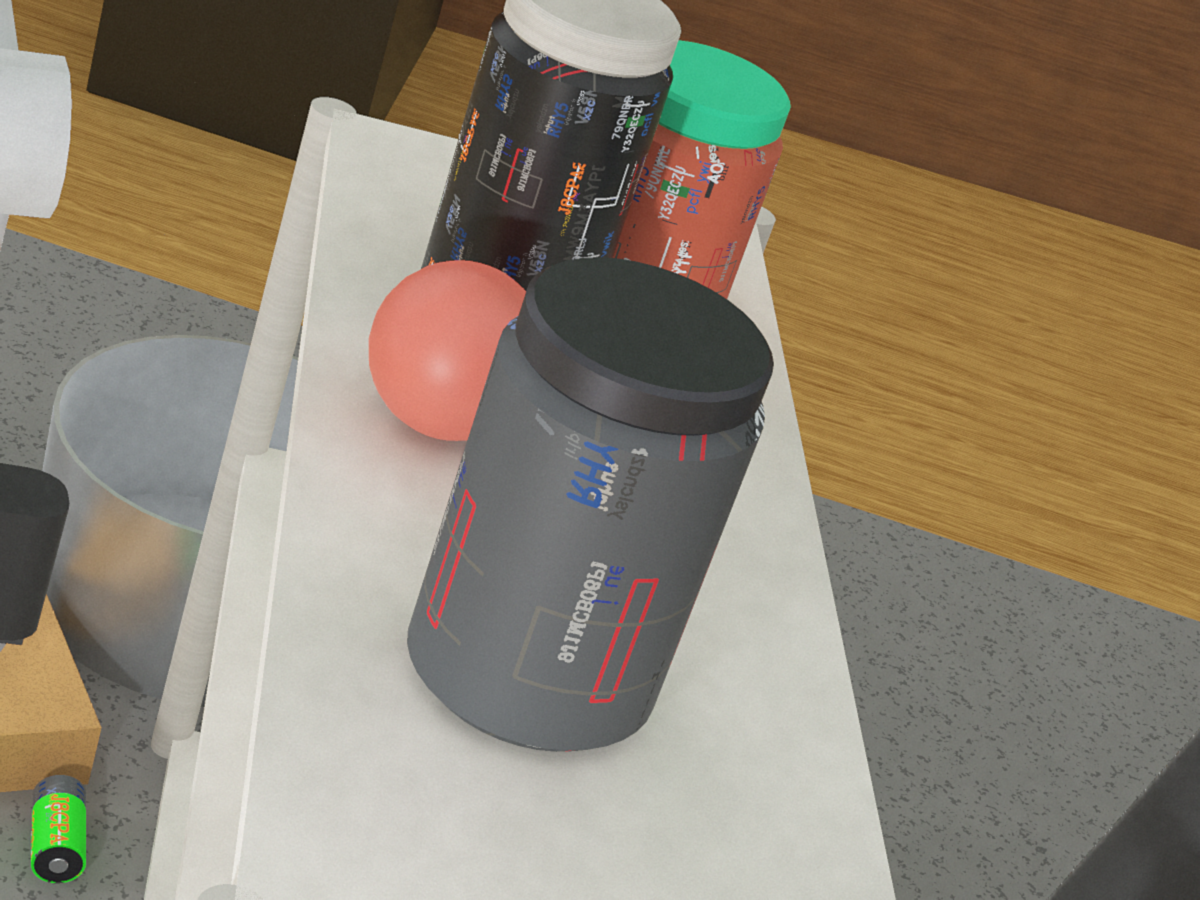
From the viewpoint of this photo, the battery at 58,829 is 115.4 cm away.
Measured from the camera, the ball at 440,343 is 82.6 cm away.
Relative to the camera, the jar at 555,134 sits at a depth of 86.7 cm.
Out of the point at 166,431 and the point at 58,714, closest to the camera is the point at 58,714.
